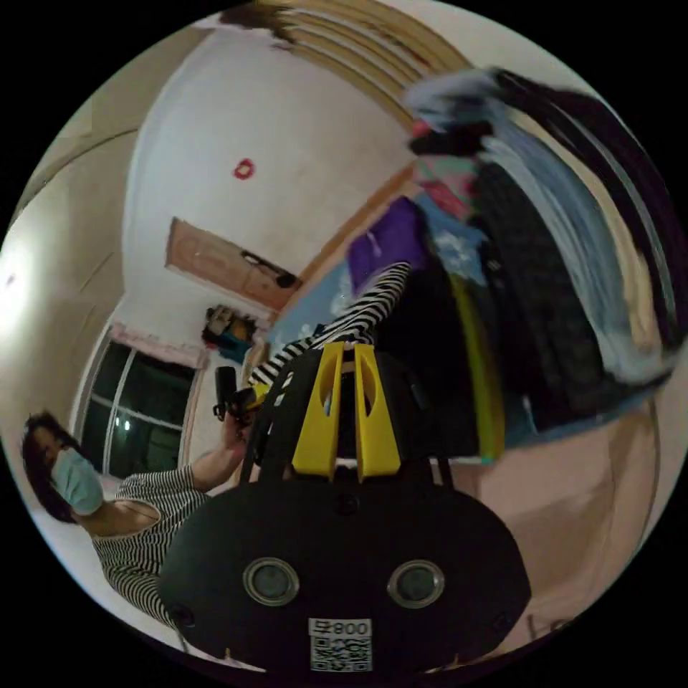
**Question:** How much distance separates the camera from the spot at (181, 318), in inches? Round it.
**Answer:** 151 in

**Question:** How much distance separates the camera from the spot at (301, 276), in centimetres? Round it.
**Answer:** 366 cm

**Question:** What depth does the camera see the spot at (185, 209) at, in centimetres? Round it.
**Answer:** 206 cm

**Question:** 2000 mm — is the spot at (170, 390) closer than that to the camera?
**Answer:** no

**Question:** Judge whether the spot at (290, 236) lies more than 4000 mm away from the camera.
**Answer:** no

